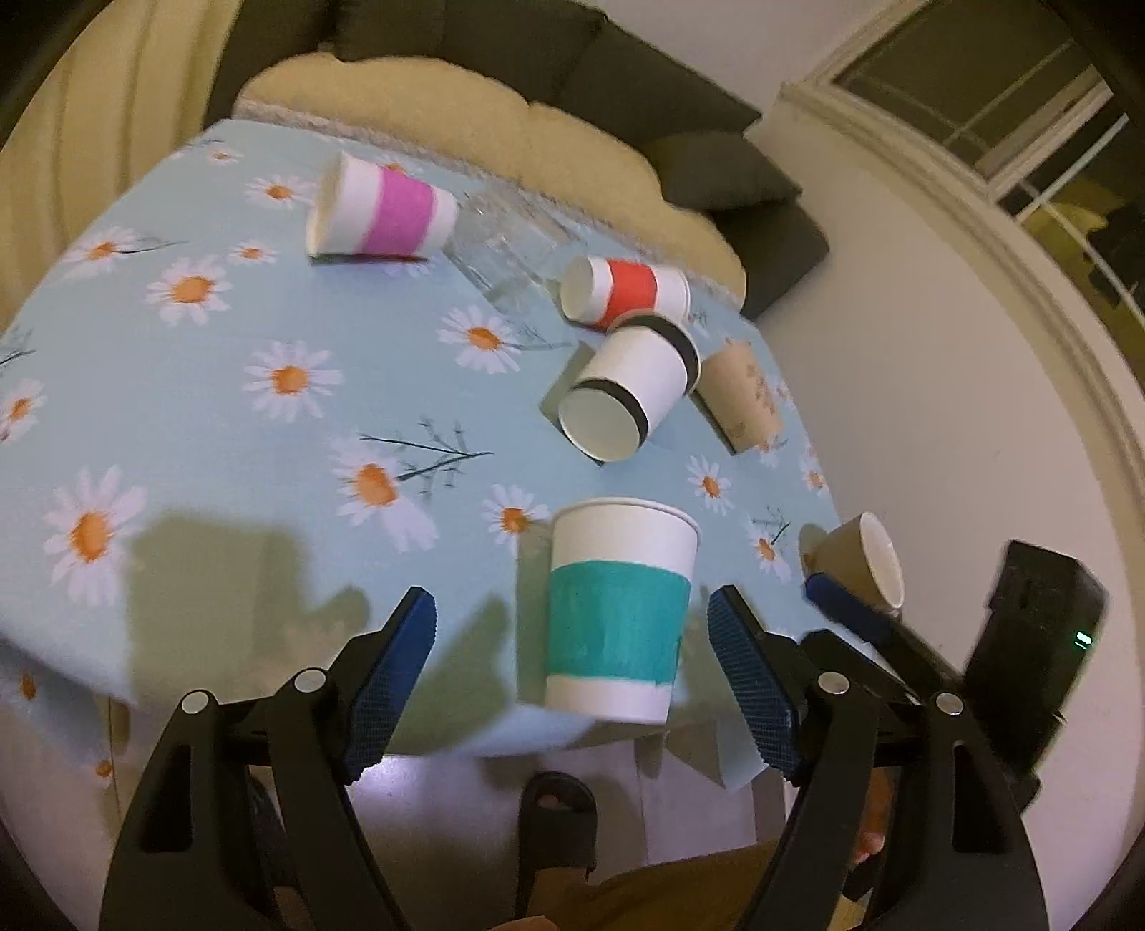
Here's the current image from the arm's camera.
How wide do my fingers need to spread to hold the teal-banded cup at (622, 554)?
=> around 59 mm
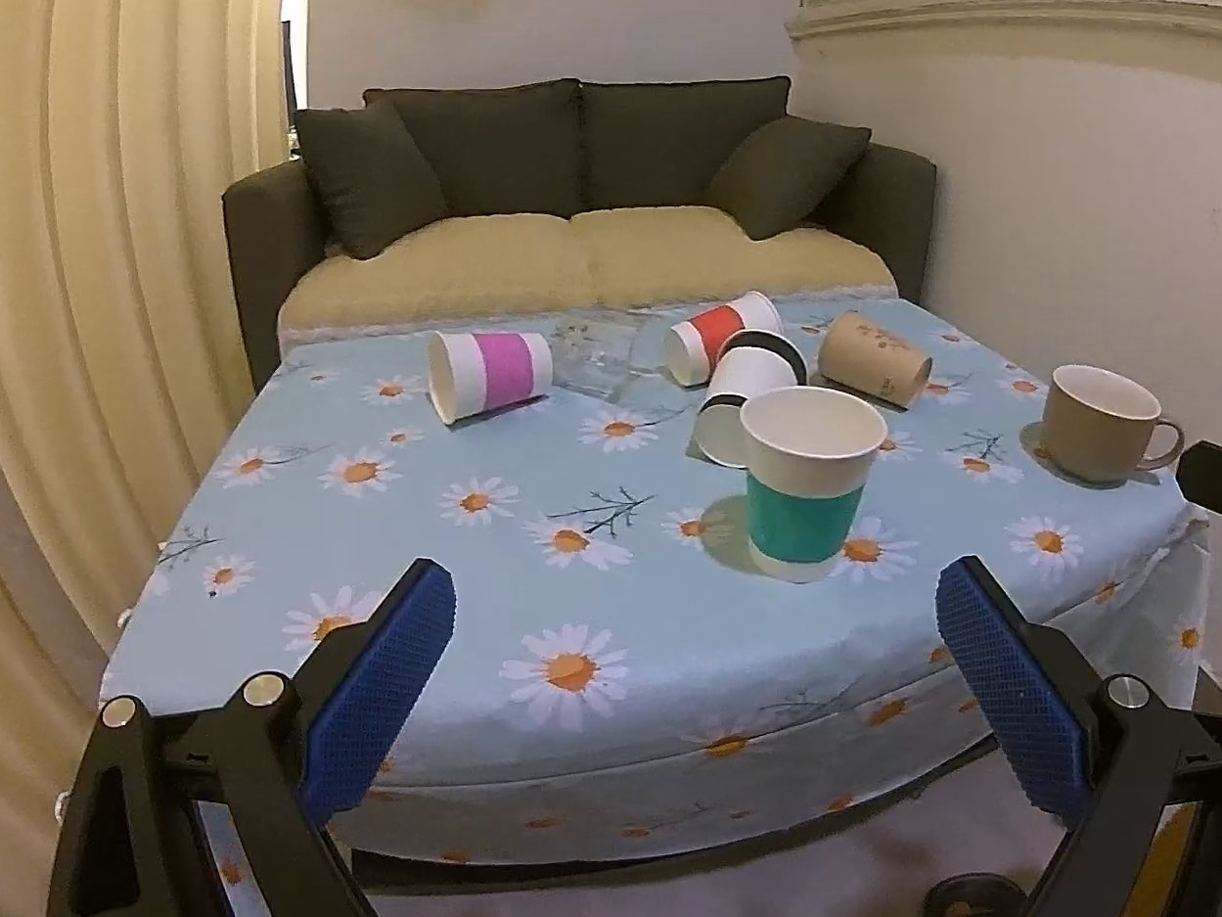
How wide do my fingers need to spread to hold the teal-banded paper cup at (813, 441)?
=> around 60 mm
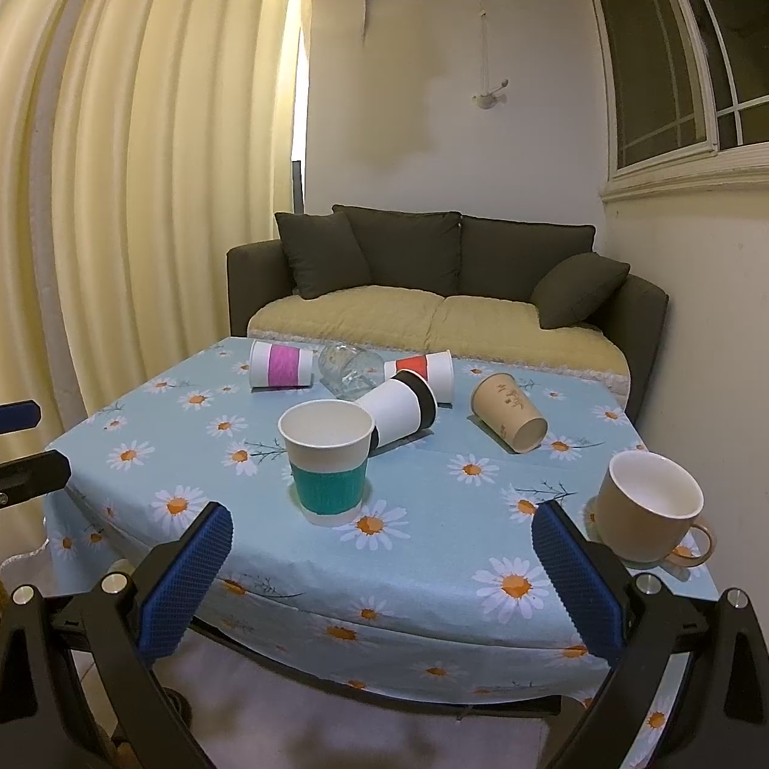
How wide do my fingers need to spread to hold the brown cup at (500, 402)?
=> around 56 mm
